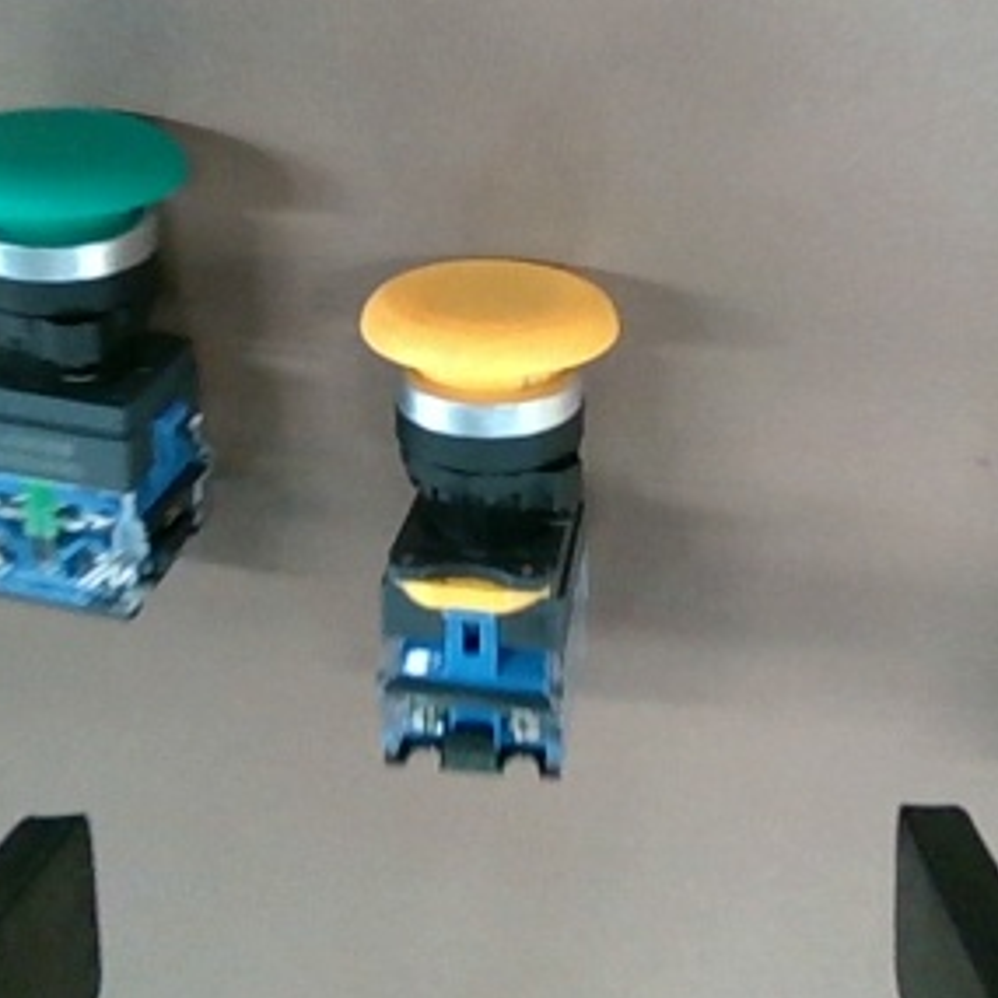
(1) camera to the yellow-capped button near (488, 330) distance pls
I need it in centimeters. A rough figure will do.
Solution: ~20 cm.
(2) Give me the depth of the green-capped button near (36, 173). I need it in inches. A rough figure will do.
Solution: ~8 in.
